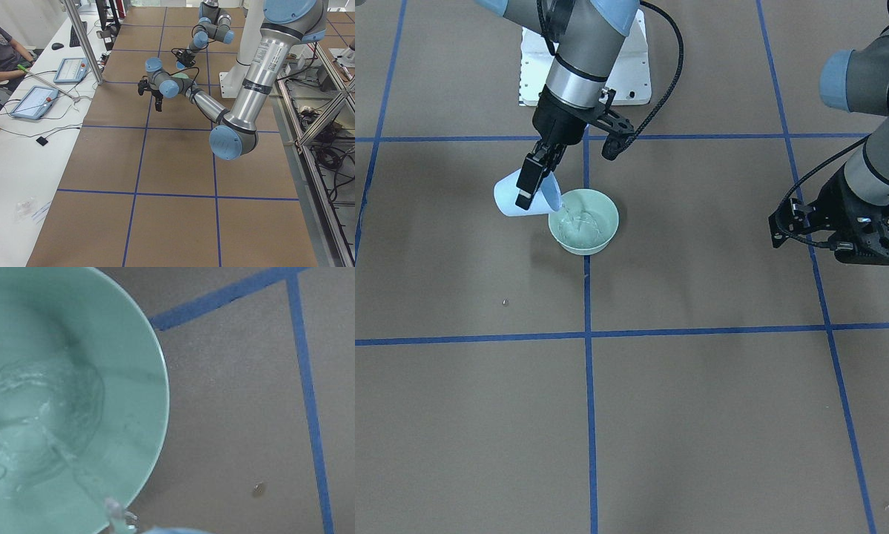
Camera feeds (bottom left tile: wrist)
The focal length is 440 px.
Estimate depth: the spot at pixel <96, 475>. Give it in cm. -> About 20.7 centimetres from the camera.
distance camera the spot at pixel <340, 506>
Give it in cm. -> 35.8 centimetres, roughly.
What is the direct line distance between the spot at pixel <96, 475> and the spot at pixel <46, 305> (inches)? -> Close to 3.2 inches.
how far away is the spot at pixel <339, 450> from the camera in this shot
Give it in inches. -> Its depth is about 13.5 inches.
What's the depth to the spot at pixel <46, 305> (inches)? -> 7.6 inches.
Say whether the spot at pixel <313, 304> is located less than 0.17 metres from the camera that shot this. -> nope
